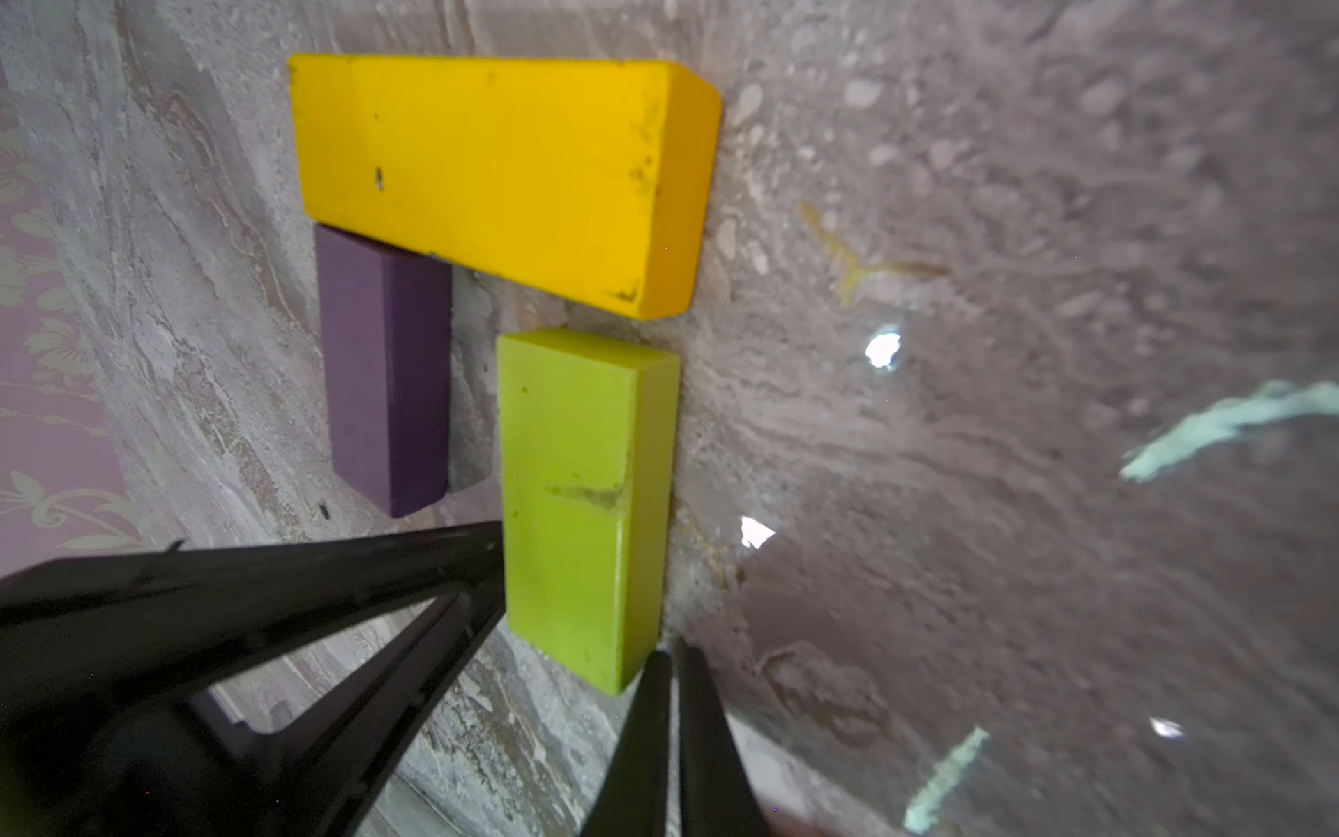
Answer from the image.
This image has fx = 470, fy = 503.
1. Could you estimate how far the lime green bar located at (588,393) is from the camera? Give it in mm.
Roughly 74 millimeters.
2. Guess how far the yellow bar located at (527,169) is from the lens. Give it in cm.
Roughly 6.9 centimeters.
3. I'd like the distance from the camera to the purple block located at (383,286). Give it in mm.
Roughly 95 millimeters.
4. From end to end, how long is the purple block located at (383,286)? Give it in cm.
Roughly 6.0 centimeters.
